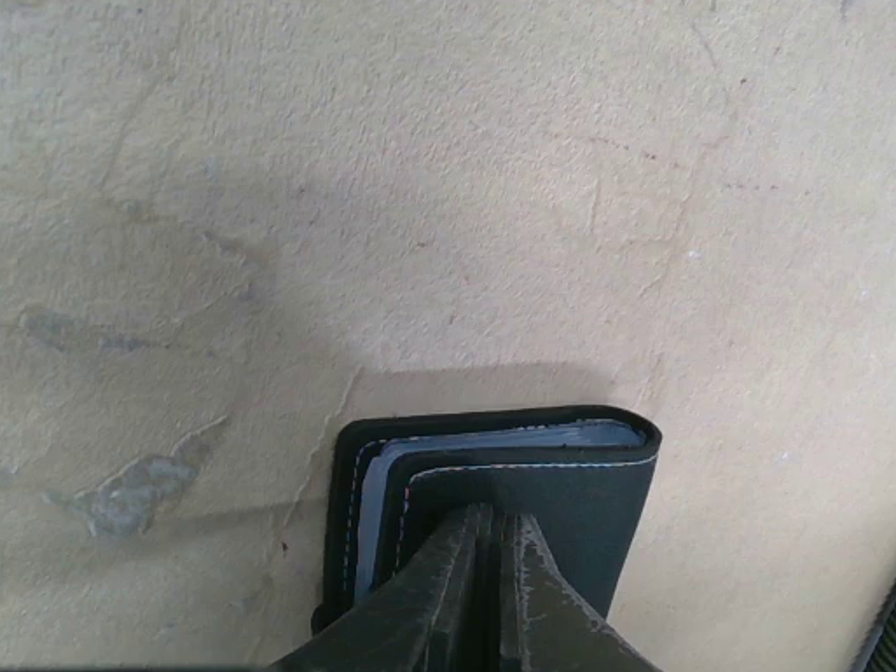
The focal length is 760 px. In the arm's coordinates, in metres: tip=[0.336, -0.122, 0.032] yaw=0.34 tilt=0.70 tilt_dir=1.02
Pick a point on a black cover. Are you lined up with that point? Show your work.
Black cover: pixel (578, 486)
Where the gripper would land if it went straight down: (433, 467)
Error right in the picture ≈ 0.027 m
Error up in the picture ≈ -0.004 m
Picture right, in the arm's axes = (cos(yaw), sin(yaw)) = (cos(0.34), sin(0.34)) = (0.943, 0.333)
Picture up, in the arm's axes = (-sin(yaw), cos(yaw)) = (-0.333, 0.943)
Move = error right × picture right + error up × picture up = 0.027 × (0.943, 0.333) + (-0.004) × (-0.333, 0.943) = (0.027, 0.005) m
New position = tip + move = (0.336, -0.122) + (0.027, 0.005) = (0.363, -0.117) m
Distance to move = √(0.027² + 0.005²) = 0.027 m
Lined up (within 0.02 m)? 0.027 ≥ 0.02, so no
